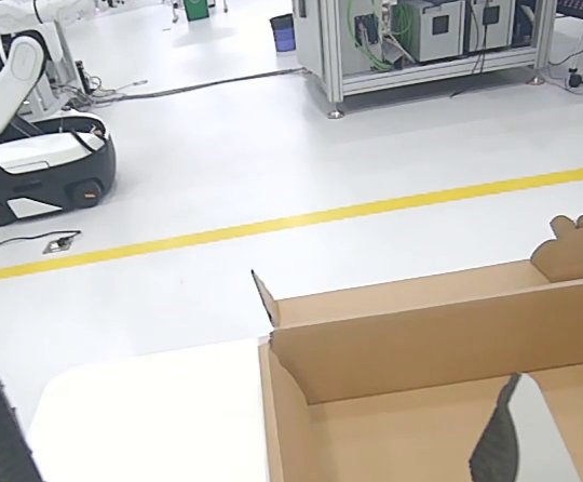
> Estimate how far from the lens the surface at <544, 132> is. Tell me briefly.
From where the picture was taken, the surface at <544, 132> is about 2.56 m away.
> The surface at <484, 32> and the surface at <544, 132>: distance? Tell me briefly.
From the surface at <484, 32> to the surface at <544, 132> it is 0.80 m.
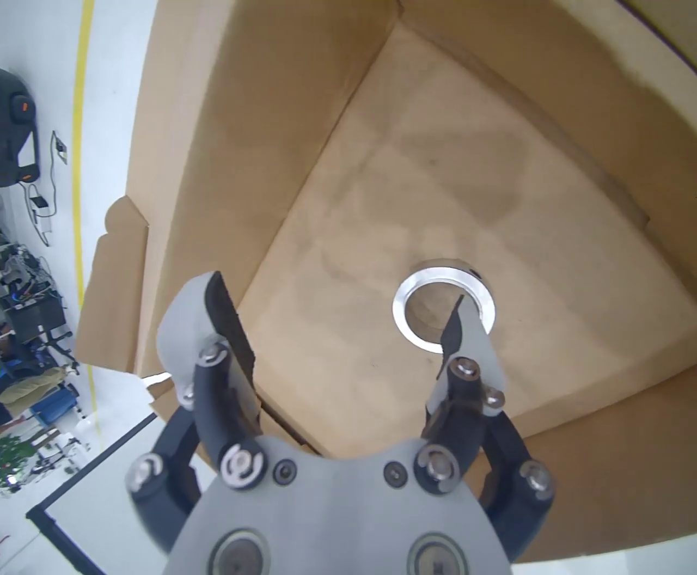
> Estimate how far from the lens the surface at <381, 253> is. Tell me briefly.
From where the picture was taken, the surface at <381, 253> is about 0.15 m away.
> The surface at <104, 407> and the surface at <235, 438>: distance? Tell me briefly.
From the surface at <104, 407> to the surface at <235, 438> it is 4.50 m.
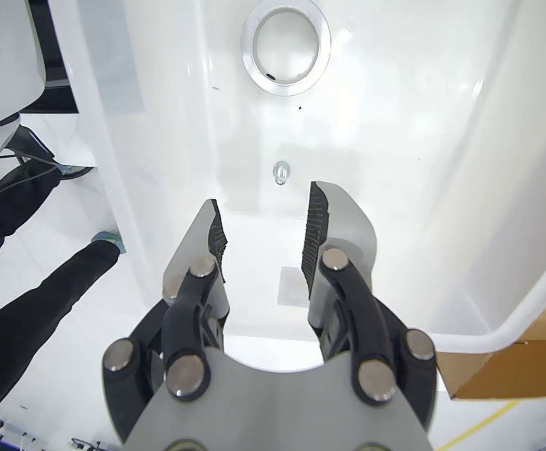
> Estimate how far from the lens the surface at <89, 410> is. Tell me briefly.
From where the picture was taken, the surface at <89, 410> is about 2.63 m away.
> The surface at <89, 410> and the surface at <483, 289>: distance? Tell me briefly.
From the surface at <89, 410> to the surface at <483, 289> it is 3.69 m.
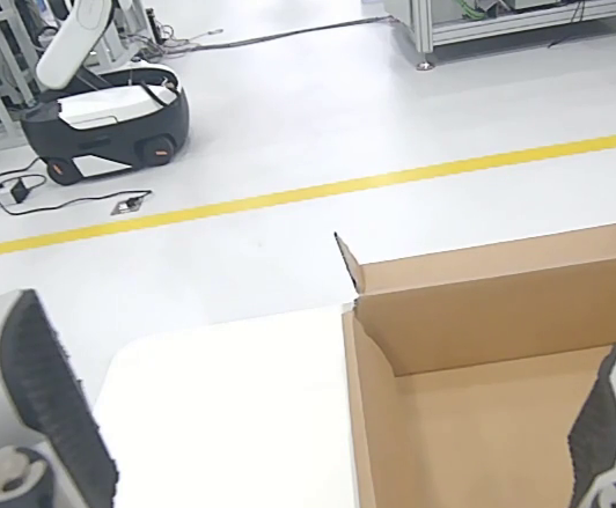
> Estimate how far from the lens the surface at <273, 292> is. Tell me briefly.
From where the picture was taken, the surface at <273, 292> is about 1.68 m away.
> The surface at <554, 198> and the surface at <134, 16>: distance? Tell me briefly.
From the surface at <554, 198> to the surface at <134, 16> it is 3.34 m.
